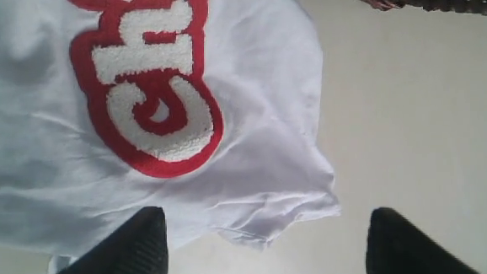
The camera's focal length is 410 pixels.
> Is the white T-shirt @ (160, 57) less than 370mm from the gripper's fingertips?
Yes.
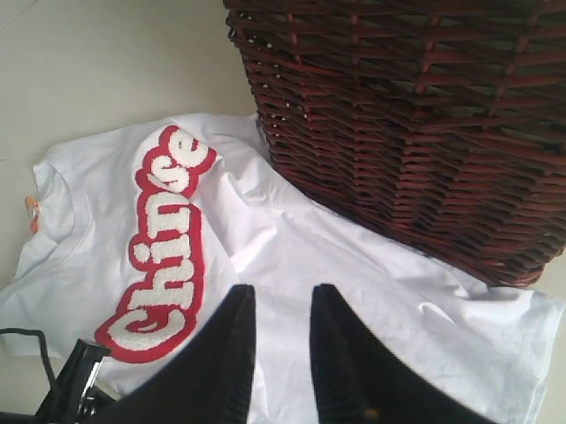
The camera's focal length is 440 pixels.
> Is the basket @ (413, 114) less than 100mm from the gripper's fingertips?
No.
